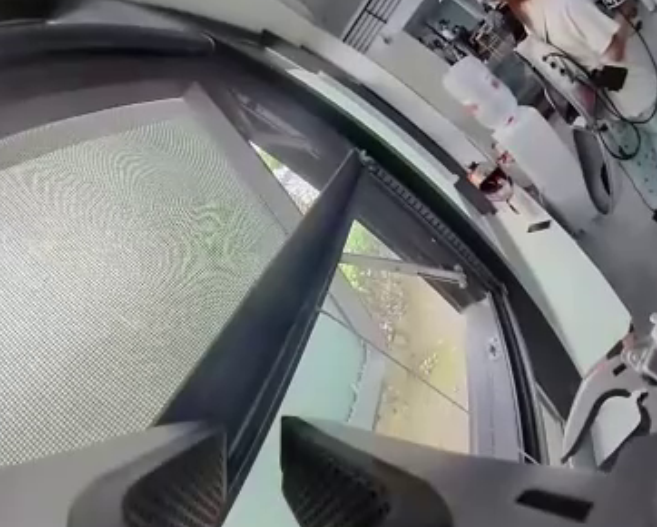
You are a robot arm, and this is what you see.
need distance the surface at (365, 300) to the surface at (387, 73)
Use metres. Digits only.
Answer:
2.848
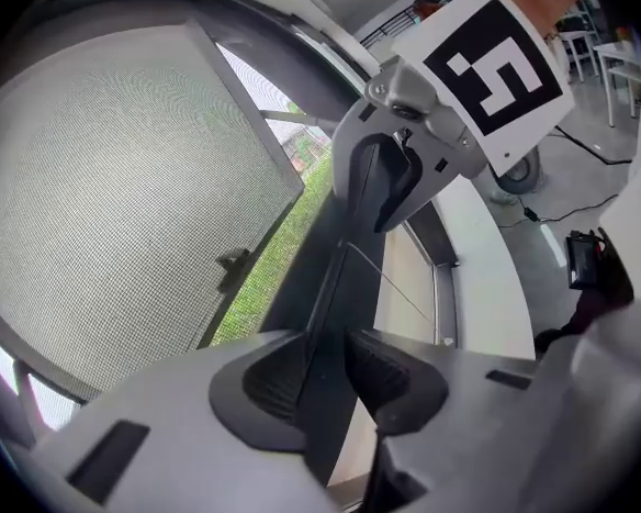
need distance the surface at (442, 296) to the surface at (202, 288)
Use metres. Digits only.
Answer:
0.845
